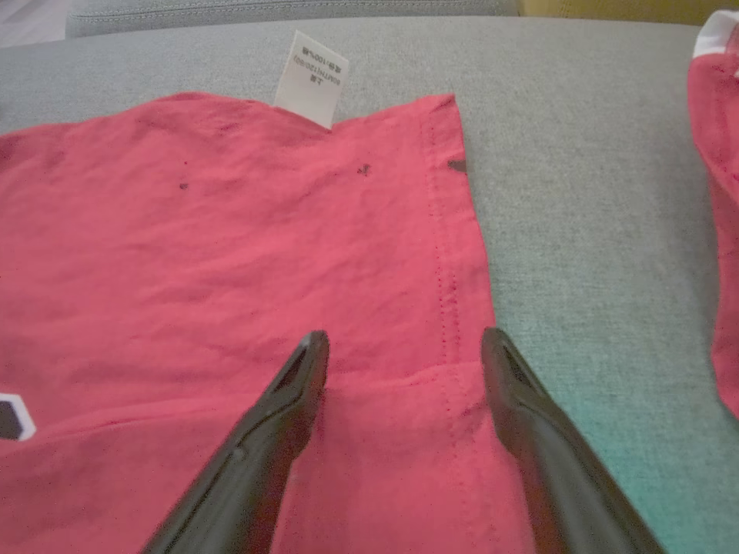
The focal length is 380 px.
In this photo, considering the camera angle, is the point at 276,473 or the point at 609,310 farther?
the point at 609,310

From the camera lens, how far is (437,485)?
91 mm

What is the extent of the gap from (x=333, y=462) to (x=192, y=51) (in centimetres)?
28.3

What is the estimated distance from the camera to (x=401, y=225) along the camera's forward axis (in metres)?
0.142

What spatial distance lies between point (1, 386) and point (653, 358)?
0.678 ft

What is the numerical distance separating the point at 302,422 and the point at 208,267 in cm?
7.4

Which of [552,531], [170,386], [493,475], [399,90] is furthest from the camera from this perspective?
[399,90]

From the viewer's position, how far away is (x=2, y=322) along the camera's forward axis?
0.426 feet

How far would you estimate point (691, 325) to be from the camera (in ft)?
0.400

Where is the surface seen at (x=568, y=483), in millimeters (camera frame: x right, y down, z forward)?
(33, 34, 61)

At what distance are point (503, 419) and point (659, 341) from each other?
0.079m

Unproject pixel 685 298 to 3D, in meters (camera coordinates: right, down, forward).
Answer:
(0.113, 0.008, 0.127)

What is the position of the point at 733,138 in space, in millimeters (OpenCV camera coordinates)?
(131, -50, 126)

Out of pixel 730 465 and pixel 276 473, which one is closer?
pixel 276 473

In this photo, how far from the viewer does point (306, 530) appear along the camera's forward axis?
9.2 cm

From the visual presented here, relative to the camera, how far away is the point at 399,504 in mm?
91

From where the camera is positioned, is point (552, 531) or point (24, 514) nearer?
point (552, 531)

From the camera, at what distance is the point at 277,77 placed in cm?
22.5

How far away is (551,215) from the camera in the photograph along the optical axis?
151mm

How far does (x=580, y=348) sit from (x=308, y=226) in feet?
0.337

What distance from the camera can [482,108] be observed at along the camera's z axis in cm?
19.5

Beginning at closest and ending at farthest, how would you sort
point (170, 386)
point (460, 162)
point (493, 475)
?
1. point (493, 475)
2. point (170, 386)
3. point (460, 162)

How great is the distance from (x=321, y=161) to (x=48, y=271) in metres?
0.107
